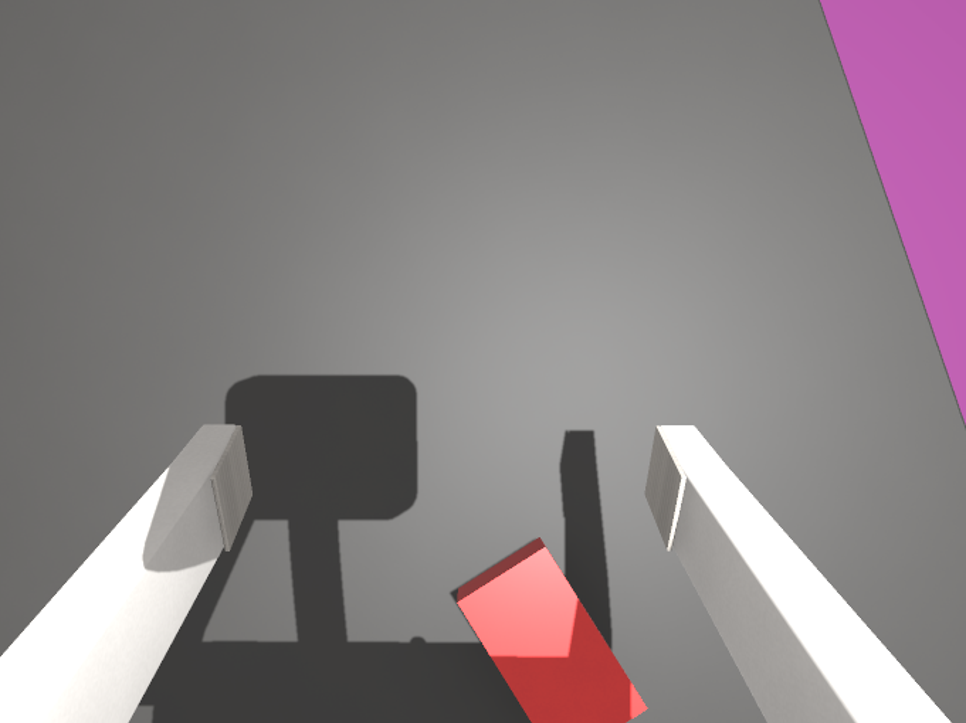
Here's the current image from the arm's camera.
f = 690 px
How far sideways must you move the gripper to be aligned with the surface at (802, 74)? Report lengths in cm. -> 12.8 centimeters right
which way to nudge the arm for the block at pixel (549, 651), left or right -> Right
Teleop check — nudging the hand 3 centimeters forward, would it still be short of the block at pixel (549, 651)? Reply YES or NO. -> NO
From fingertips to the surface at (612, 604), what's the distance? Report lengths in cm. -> 10.8 centimeters
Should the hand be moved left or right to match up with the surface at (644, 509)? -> Right
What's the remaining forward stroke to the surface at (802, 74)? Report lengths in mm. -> 130 millimeters
